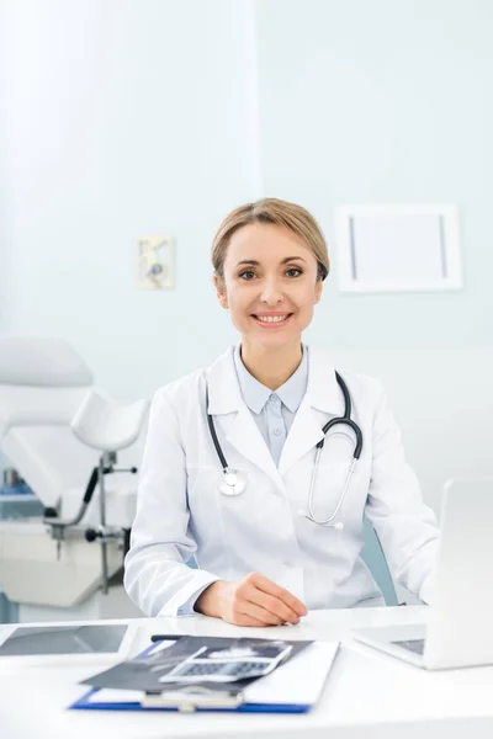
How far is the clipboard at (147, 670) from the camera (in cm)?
71.1
